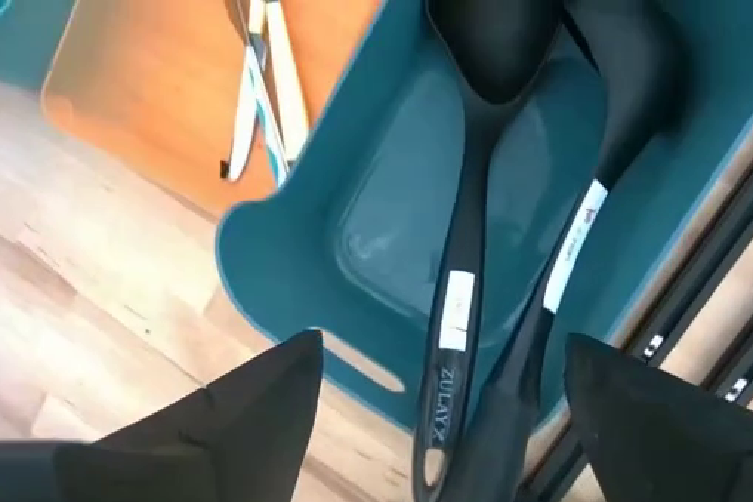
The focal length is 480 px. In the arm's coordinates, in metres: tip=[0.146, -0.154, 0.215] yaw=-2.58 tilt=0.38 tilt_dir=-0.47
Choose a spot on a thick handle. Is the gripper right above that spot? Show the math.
Thick handle: pixel (488, 465)
Where the gripper would land: (478, 300)
Error right in the picture ≈ 0.007 m
Error up in the picture ≈ -0.064 m
Picture right, in the arm's axes = (cos(yaw), sin(yaw)) = (cos(-2.58), sin(-2.58)) = (-0.846, -0.533)
Picture up, in the arm's axes = (-sin(yaw), cos(yaw)) = (0.533, -0.846)
Move = error right × picture right + error up × picture up = 0.007 × (-0.846, -0.533) + (-0.064) × (0.533, -0.846) = (-0.040, 0.050) m
Target = tip + move = (0.146, -0.154) + (-0.040, 0.050) = (0.106, -0.104) m
Distance to move = √((-0.040)² + 0.050²) = 0.064 m
Lined up (within 0.02 m)? 0.064 ≥ 0.02, so no
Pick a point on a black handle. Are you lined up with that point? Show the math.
Black handle: pixel (453, 323)
Where the gripper would land: (478, 300)
Error right in the picture ≈ -0.011 m
Error up in the picture ≈ -0.010 m
Picture right, in the arm's axes = (cos(yaw), sin(yaw)) = (cos(-2.58), sin(-2.58)) = (-0.846, -0.533)
Picture up, in the arm's axes = (-sin(yaw), cos(yaw)) = (0.533, -0.846)
Move = error right × picture right + error up × picture up = -0.011 × (-0.846, -0.533) + (-0.010) × (0.533, -0.846) = (0.004, 0.014) m
Target = tip + move = (0.146, -0.154) + (0.004, 0.014) = (0.150, -0.140) m
Distance to move = √(0.004² + 0.014²) = 0.015 m
Lined up (within 0.02 m)? 0.015 < 0.02, so yes
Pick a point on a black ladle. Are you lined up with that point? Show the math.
Black ladle: pixel (494, 31)
Where the gripper would land: (478, 300)
Error right in the picture ≈ 0.006 m
Error up in the picture ≈ 0.157 m
Picture right, in the arm's axes = (cos(yaw), sin(yaw)) = (cos(-2.58), sin(-2.58)) = (-0.846, -0.533)
Picture up, in the arm's axes = (-sin(yaw), cos(yaw)) = (0.533, -0.846)
Move = error right × picture right + error up × picture up = 0.006 × (-0.846, -0.533) + 0.157 × (0.533, -0.846) = (0.079, -0.136) m
Target = tip + move = (0.146, -0.154) + (0.079, -0.136) = (0.225, -0.290) m
Distance to move = √(0.079² + (-0.136)²) = 0.157 m
Lined up (within 0.02 m)? 0.157 ≥ 0.02, so no
